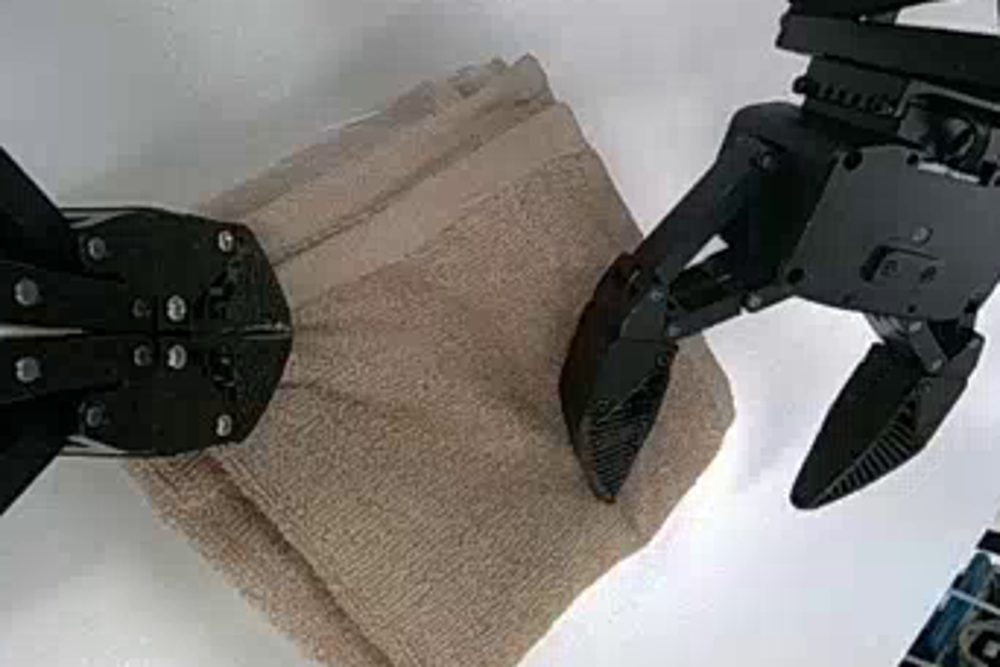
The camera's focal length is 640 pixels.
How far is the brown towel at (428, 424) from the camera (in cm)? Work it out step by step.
Physical span ≈ 18.2 cm
Endpoints: (281, 169), (546, 627)
Span in the image = √((546 − 281)² + (627 − 169)²) = 529 px
Distance = focal length × physical span / span in the image = 640 × 18.2 / 529 = 22.0 cm
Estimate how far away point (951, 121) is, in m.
0.176
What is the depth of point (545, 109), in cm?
23.6
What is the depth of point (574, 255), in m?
0.243
